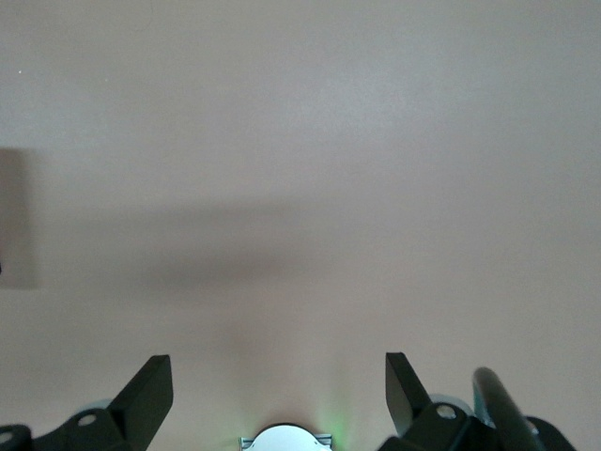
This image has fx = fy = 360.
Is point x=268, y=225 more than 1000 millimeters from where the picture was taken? no
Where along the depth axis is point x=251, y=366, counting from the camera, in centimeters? 70.2
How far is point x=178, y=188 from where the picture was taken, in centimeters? 62.8
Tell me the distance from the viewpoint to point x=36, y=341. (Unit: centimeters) 69.3
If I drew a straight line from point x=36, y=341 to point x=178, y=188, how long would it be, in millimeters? 420
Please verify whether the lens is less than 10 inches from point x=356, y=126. no
